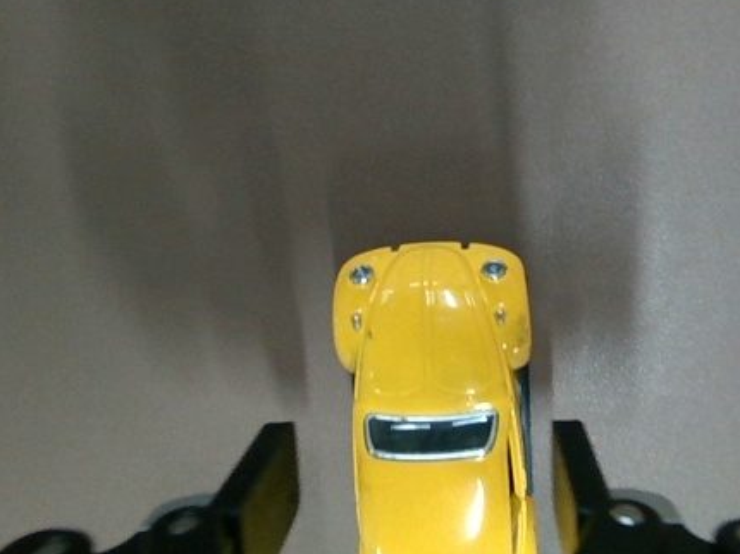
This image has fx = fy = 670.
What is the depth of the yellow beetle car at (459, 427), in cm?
15.0
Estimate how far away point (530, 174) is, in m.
0.168
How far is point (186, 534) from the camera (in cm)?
10.9
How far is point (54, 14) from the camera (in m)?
0.166
